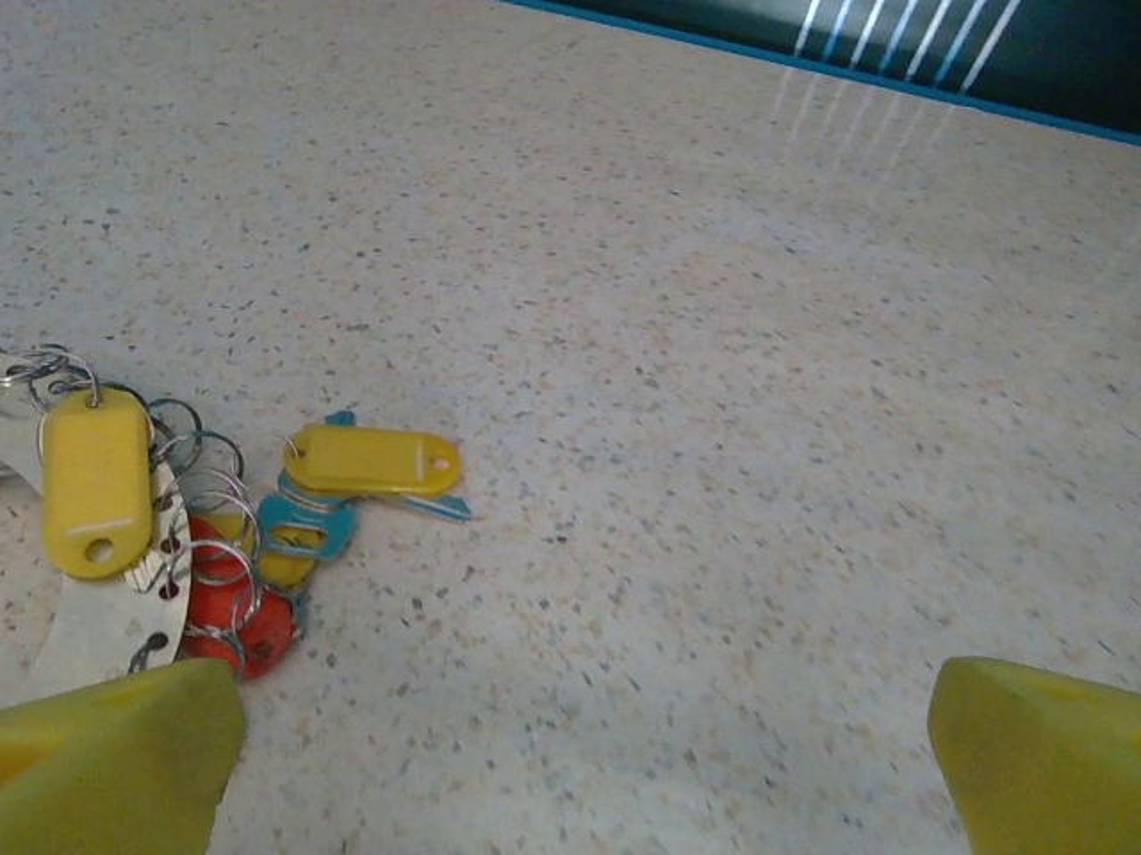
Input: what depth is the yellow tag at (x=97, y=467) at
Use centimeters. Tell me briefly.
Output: 16.4 cm or so.
